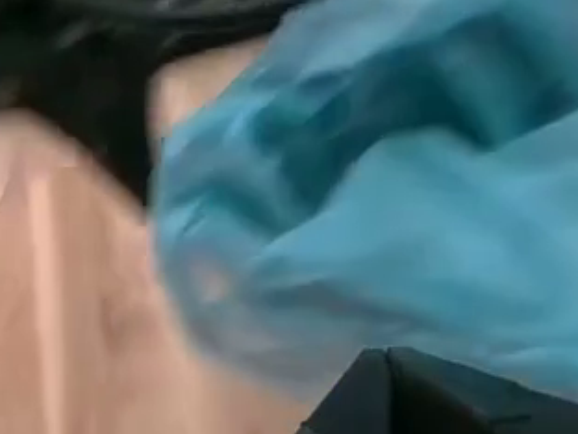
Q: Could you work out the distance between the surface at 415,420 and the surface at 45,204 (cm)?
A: 49 centimetres or so.
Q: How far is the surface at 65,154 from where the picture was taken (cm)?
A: Close to 54 centimetres.
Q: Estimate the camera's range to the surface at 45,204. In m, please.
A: 0.51 metres or so.
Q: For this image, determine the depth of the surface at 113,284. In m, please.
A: 0.45 metres from the camera.
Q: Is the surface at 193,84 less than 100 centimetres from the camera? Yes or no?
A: yes
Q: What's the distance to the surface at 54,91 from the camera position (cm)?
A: Depth: 23 centimetres.
